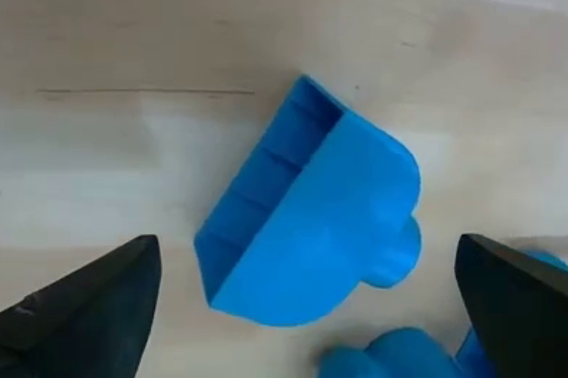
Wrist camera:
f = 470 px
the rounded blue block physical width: 6 cm
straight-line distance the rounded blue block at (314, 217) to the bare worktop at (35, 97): 8 cm
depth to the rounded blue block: 12 cm
